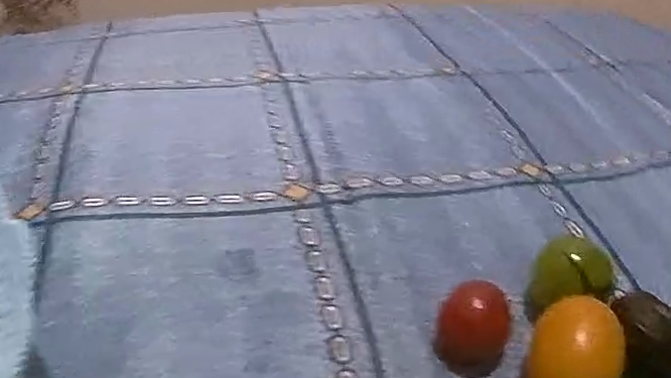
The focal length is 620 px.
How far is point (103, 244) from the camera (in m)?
0.263
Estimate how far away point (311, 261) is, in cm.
26.0
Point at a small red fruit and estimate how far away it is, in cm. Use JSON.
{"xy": [476, 317], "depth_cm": 20.7}
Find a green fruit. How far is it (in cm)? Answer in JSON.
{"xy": [570, 267], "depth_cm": 21.7}
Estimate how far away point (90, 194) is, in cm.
28.9
